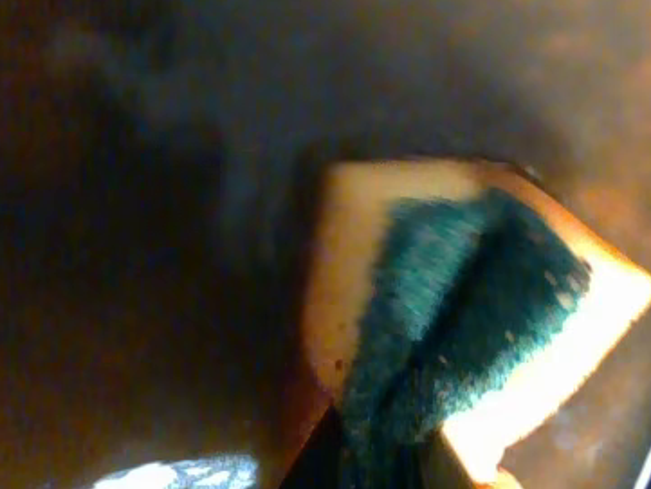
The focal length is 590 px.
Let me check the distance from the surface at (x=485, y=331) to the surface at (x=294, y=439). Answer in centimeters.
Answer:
4.0
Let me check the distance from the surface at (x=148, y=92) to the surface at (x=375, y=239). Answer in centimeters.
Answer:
3.5
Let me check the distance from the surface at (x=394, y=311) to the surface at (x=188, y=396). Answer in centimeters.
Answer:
3.5
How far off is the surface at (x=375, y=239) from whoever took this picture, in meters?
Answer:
0.082
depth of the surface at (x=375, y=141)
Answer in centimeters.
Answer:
8.6
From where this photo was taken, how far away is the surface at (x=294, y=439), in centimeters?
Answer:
10.2
